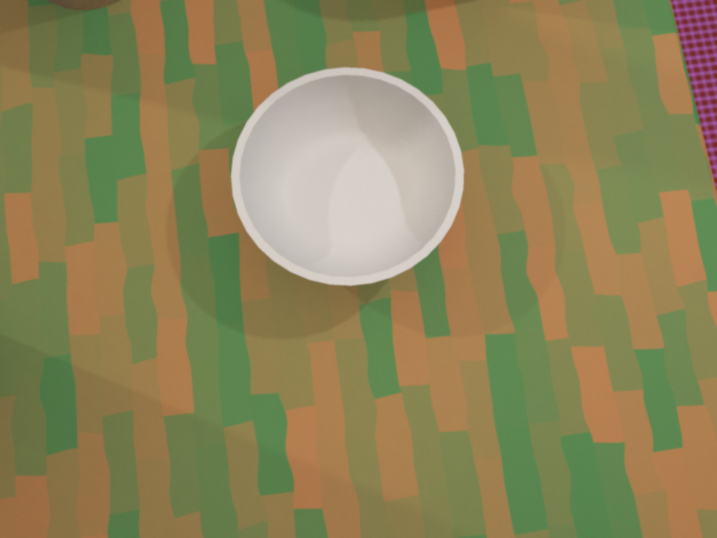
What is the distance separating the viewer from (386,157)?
383mm

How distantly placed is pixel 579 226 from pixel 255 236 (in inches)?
4.87

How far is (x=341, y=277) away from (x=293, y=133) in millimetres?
65

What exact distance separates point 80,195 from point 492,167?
0.522ft

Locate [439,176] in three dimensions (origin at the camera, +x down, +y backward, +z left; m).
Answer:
(-0.034, -0.369, -0.030)

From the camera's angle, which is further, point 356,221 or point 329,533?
point 356,221

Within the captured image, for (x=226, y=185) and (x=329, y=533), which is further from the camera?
(x=226, y=185)

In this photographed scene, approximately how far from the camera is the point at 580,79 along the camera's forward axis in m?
0.396

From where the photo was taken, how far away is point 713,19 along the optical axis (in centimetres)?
119.4

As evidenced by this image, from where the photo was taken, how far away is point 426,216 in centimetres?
36.8

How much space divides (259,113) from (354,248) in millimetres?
61

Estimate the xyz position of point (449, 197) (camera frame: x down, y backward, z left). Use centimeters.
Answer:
(-2.6, -35.9, -3.3)

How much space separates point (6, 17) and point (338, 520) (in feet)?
0.786

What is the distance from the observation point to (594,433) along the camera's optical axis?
0.358 metres

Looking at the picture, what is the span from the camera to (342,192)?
0.379m

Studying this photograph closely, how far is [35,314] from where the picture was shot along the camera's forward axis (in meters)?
0.370

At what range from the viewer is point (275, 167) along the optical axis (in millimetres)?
377

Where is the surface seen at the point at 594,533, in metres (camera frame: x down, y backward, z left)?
(0.092, -0.348, -0.082)

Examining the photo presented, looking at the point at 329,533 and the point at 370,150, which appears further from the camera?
the point at 370,150

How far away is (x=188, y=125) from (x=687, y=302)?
0.665 ft

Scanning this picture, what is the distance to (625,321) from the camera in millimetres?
369
